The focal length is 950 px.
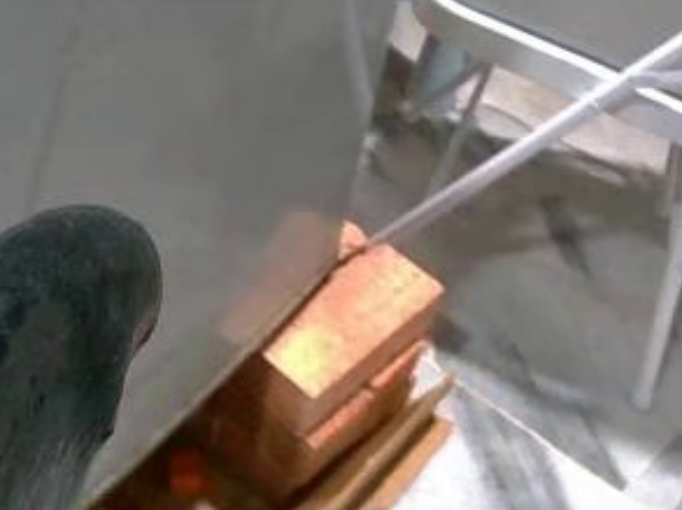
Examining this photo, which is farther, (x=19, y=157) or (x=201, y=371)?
(x=201, y=371)

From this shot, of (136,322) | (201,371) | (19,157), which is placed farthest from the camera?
(201,371)

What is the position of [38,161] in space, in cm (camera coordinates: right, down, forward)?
(-14.1, -4.3, 43.9)

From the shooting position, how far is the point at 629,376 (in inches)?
45.36

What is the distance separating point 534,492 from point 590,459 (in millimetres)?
87

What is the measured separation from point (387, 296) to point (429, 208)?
0.159m

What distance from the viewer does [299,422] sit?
0.838 m

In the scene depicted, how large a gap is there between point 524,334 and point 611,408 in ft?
0.441

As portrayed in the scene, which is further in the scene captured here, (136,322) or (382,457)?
(382,457)

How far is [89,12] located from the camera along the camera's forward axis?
41.6 cm

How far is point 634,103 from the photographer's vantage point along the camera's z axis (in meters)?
0.905

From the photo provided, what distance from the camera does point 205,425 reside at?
0.913 meters

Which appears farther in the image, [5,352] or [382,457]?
[382,457]

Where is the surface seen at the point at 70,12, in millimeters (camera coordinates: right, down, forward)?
(-117, -105, 406)

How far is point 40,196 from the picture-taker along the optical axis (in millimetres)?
454

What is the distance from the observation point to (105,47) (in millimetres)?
439

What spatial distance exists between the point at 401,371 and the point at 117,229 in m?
0.863

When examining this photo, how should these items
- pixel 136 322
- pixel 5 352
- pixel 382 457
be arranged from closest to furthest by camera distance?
pixel 5 352, pixel 136 322, pixel 382 457

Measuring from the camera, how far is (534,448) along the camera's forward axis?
3.440ft

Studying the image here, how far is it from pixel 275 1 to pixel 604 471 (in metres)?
0.705

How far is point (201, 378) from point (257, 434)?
0.157m

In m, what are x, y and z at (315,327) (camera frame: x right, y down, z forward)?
(-0.023, 0.065, 0.867)

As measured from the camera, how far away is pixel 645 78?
86.1 centimetres
